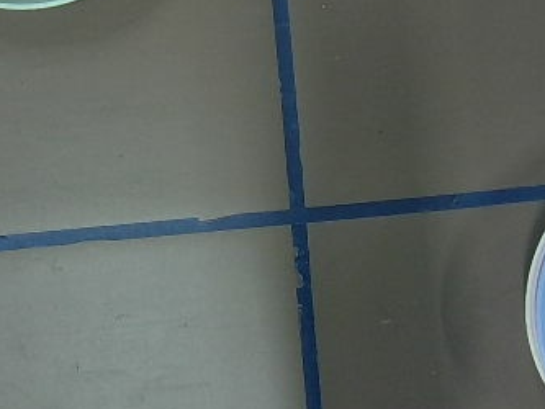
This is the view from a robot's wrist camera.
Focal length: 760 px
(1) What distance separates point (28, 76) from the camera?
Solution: Approximately 480mm.
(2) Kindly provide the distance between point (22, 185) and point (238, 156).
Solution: Approximately 142mm.
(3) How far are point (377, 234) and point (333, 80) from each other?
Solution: Approximately 104mm.
